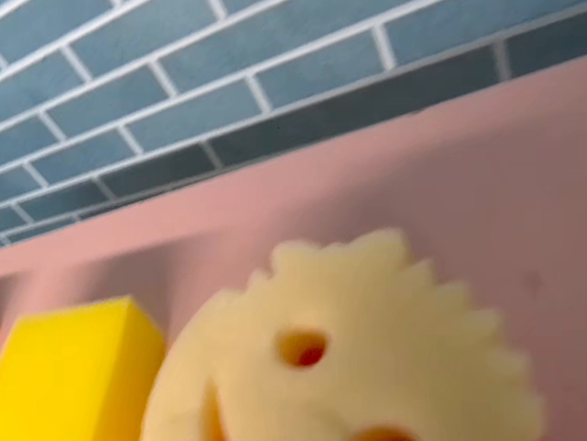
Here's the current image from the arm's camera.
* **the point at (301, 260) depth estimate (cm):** 17.3
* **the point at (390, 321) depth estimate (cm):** 15.1
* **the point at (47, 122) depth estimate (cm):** 44.3
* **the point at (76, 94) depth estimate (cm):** 41.8
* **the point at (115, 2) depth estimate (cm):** 35.7
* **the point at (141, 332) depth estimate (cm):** 21.1
